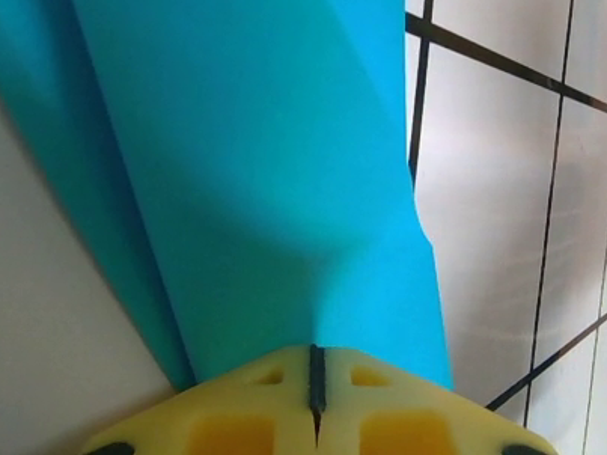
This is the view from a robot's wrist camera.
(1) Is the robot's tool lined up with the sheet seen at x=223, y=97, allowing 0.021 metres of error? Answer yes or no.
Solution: No
